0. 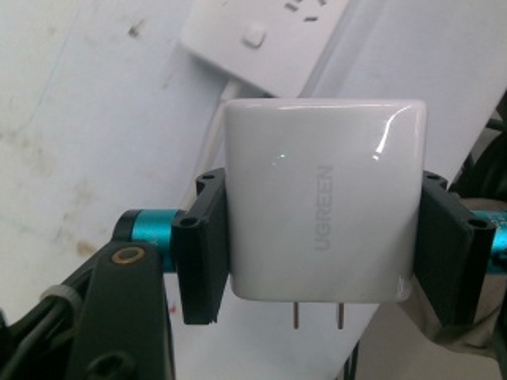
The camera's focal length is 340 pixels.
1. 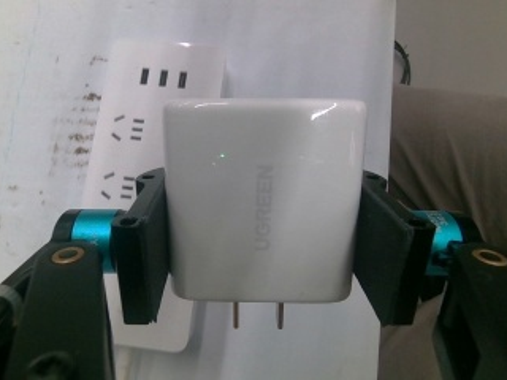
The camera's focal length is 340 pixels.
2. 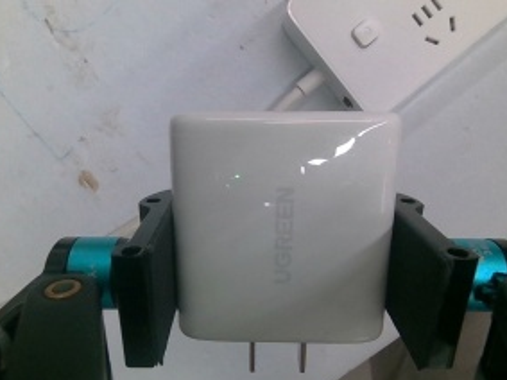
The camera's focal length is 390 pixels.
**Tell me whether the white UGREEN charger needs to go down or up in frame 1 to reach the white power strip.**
up

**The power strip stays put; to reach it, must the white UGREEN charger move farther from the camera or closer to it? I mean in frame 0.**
farther

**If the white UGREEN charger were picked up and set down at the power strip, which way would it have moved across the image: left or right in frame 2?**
right

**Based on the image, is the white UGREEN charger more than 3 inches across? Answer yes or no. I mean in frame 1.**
no

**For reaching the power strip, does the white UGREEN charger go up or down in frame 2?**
up

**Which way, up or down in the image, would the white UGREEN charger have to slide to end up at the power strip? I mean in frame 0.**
up

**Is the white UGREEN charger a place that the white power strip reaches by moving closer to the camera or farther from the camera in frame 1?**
closer

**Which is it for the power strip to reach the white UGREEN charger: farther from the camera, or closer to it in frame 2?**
closer

